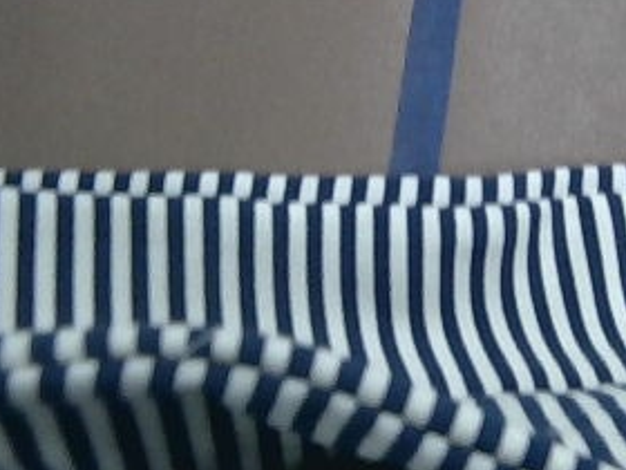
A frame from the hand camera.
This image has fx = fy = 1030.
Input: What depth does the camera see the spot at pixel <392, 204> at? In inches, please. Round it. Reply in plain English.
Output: The z-distance from the camera to the spot at pixel <392, 204> is 7 in.
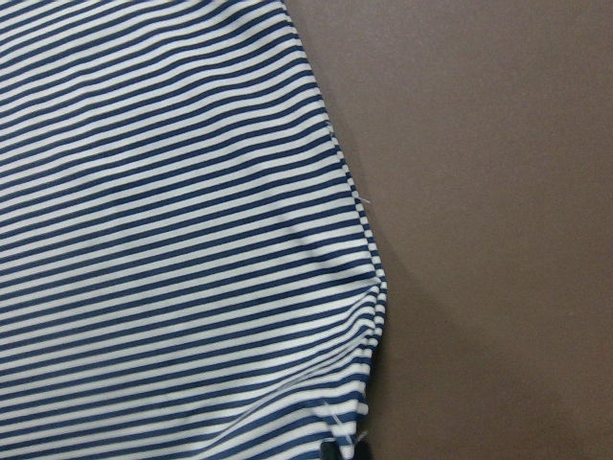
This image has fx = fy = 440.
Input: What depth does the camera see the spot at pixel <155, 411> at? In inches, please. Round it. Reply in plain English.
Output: The z-distance from the camera to the spot at pixel <155, 411> is 8 in.
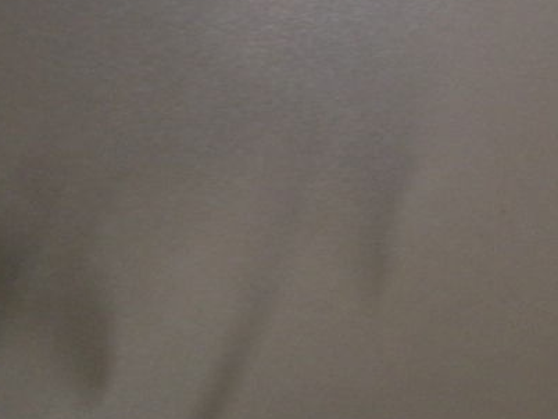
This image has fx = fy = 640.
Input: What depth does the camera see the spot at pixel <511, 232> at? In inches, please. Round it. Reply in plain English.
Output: The z-distance from the camera to the spot at pixel <511, 232> is 9 in.
